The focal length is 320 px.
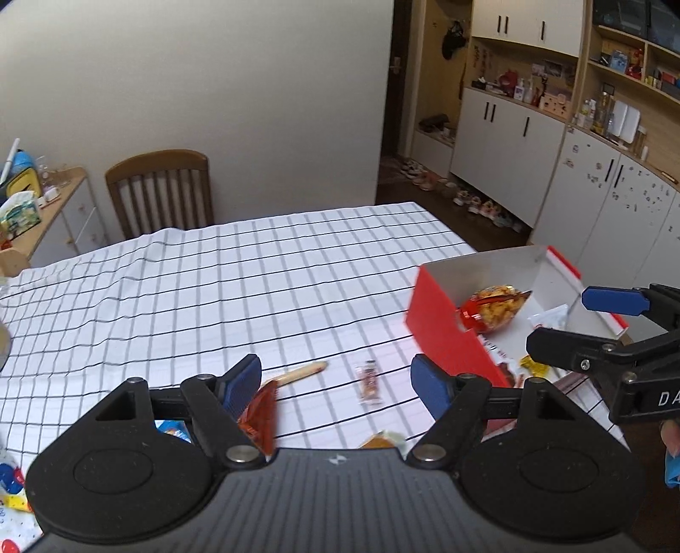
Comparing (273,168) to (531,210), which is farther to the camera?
(531,210)

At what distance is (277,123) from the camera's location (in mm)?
1093

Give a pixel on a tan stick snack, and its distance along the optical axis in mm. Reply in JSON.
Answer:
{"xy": [304, 372], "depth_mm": 371}

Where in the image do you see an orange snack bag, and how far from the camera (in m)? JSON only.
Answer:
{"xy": [495, 306], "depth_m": 0.383}

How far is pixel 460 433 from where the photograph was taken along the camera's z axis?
0.07 meters

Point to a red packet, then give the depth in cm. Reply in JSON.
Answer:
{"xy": [259, 415], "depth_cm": 28.8}

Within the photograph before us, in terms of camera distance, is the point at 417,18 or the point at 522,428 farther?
the point at 417,18

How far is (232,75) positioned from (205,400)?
3.870ft

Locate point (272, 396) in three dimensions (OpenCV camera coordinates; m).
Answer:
(-0.067, 0.116, 0.313)

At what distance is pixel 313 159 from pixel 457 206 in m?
1.55

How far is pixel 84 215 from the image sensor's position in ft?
2.79

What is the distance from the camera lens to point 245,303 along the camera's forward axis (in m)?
0.46

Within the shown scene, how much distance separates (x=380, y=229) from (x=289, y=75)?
0.79 meters

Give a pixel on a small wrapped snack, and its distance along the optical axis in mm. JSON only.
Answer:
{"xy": [369, 381], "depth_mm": 359}

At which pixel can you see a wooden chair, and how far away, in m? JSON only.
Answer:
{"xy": [160, 192], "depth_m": 1.056}

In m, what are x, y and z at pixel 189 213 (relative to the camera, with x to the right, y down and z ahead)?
(-0.568, -0.273, 1.111)

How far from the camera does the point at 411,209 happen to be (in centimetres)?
70.6

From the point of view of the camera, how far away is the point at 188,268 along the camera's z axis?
51.3 centimetres

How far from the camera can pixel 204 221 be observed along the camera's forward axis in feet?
3.68

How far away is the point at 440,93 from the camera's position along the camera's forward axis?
8.401ft

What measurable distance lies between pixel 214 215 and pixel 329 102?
65.0cm

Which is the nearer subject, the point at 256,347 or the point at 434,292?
the point at 434,292
